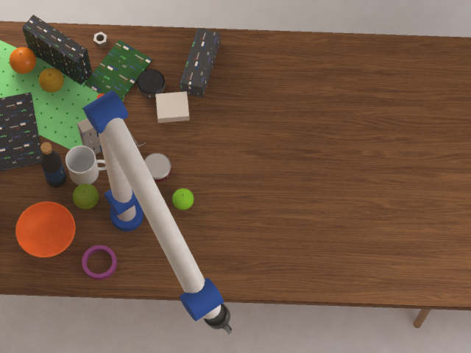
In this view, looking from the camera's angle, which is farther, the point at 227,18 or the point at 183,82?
the point at 227,18

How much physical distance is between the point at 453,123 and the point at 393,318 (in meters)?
0.77

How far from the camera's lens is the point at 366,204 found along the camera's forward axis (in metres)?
3.45

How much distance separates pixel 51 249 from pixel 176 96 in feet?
1.96

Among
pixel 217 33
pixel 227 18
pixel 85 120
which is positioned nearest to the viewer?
pixel 85 120

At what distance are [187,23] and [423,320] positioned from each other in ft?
4.67

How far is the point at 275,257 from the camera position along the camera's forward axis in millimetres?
3380

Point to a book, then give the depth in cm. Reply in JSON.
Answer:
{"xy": [118, 70], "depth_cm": 359.2}

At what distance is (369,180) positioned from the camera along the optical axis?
3476mm

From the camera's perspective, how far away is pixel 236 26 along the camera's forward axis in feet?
14.36

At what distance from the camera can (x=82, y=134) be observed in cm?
335.1

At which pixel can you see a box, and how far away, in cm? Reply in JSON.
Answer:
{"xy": [172, 107], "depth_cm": 352.4}

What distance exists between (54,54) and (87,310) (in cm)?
93.9

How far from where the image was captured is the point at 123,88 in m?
3.57

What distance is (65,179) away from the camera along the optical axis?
3451 millimetres

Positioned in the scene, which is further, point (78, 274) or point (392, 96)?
point (392, 96)

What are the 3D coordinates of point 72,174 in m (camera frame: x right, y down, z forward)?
(-0.476, -0.005, 3.397)

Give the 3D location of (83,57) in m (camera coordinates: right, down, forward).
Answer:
(-0.453, -0.355, 3.473)

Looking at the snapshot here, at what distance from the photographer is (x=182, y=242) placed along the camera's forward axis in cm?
276.3
